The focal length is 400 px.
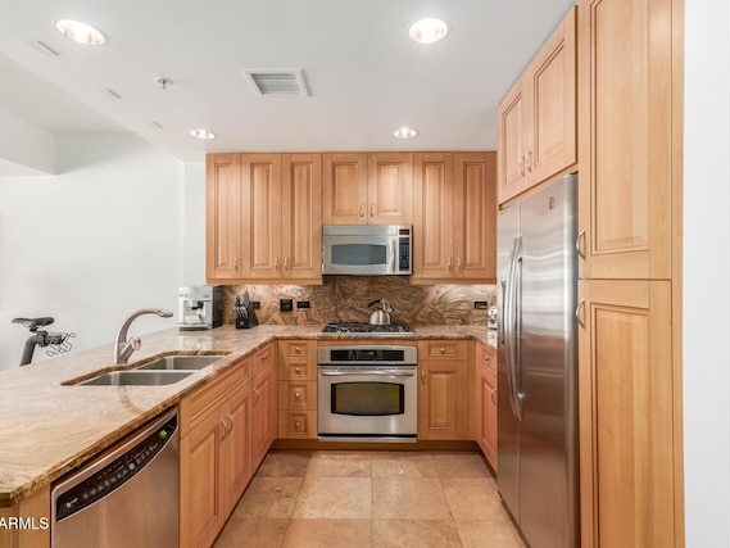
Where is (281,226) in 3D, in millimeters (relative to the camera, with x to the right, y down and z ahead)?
(-704, -402, 3383)

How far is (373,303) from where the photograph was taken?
361cm

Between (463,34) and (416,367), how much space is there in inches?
86.3

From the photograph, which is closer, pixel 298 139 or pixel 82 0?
pixel 82 0

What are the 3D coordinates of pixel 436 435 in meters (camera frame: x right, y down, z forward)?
(0.55, 1.23, 3.02)

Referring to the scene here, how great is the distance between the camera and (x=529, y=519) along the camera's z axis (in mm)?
1838

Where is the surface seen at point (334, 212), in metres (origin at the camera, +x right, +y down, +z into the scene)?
(-0.26, -0.52, 3.38)

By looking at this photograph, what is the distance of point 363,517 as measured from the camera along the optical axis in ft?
7.22

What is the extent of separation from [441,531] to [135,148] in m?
3.96

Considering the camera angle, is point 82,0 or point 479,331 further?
point 479,331

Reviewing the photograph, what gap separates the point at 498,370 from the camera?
7.43ft

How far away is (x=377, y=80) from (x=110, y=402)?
1.89 meters

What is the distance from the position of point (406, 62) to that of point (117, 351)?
2002 millimetres

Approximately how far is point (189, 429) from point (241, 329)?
184 centimetres

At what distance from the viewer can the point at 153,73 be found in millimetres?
2068

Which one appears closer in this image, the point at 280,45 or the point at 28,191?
the point at 280,45

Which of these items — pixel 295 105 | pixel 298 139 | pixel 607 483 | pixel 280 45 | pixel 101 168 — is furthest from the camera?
pixel 101 168

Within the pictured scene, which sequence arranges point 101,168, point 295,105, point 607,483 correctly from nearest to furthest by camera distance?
point 607,483, point 295,105, point 101,168

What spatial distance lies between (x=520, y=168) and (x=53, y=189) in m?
4.14

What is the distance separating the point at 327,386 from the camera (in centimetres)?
307

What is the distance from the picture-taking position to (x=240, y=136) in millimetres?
3018

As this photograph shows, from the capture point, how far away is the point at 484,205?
3.33 meters

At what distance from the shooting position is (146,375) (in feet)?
6.64
